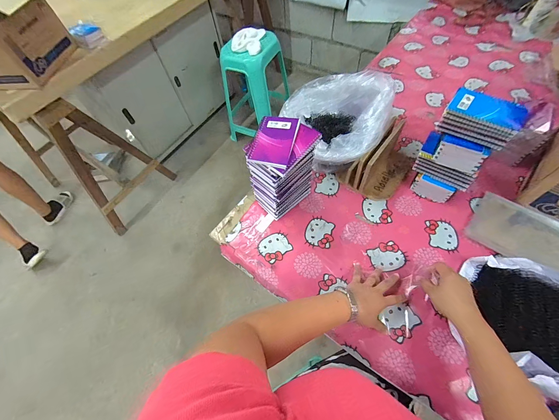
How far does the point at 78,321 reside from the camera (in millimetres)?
1315

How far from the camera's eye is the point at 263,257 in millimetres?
624

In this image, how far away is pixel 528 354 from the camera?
1.414 ft

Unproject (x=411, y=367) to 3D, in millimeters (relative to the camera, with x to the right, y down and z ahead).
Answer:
(261, 312, 492)

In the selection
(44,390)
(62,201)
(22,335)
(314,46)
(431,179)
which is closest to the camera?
(431,179)

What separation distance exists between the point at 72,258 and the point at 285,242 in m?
1.50

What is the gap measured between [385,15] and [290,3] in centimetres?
64.8

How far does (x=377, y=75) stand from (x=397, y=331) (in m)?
0.60

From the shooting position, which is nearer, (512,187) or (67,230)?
(512,187)

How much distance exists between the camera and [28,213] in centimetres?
145.5

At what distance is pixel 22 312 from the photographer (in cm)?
137.0

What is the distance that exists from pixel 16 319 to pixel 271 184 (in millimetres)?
1761

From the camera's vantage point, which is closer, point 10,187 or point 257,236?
point 257,236

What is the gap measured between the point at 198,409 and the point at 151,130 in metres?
1.74

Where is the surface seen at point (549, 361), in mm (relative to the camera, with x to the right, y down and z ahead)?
(471, 264, 433)

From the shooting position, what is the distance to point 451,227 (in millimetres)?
630

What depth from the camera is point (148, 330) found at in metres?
1.21

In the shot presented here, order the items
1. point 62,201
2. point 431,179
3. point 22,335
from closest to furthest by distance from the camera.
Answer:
point 431,179 < point 22,335 < point 62,201

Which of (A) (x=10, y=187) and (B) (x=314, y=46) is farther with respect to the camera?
(B) (x=314, y=46)

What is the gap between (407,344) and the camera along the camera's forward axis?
513 millimetres

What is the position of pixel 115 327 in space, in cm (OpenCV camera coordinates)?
(-83.4, 59.7, 126.3)

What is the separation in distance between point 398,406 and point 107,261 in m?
1.59

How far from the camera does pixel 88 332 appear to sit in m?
1.29
